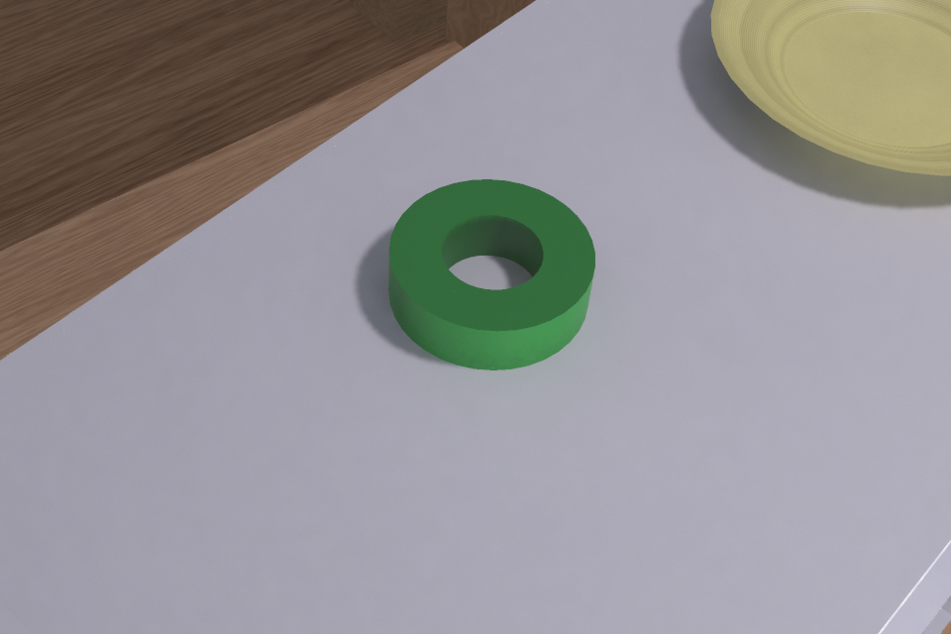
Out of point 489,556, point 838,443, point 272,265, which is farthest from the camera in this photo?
point 272,265

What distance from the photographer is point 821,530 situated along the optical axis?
0.399 metres

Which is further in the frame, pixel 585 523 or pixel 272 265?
pixel 272 265

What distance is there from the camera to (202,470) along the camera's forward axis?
0.400 metres

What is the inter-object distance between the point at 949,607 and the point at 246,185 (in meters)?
0.597

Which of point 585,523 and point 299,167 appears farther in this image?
point 299,167

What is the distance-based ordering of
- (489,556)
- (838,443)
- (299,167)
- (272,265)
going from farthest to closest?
(299,167) > (272,265) > (838,443) > (489,556)

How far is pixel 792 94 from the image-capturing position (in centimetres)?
51.5

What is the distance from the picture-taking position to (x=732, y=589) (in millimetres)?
385

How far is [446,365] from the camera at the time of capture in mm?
430

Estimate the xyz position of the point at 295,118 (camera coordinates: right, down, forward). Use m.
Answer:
(-0.148, -0.163, 1.144)

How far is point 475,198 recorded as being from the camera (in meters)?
0.451

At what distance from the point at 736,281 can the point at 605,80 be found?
0.106 m

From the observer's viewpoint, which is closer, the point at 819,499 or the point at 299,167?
the point at 819,499

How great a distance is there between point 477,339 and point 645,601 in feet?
0.304

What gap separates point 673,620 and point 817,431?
0.269 feet

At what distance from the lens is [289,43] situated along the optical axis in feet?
8.466

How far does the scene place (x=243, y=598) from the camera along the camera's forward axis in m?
0.375

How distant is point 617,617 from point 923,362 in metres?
0.140

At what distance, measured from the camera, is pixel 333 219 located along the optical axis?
46.8 cm

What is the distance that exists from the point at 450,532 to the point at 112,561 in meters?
0.093

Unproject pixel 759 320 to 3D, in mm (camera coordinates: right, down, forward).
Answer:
(92, 1, 449)

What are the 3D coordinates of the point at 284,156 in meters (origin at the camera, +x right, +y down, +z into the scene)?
(-0.153, -0.129, 1.114)
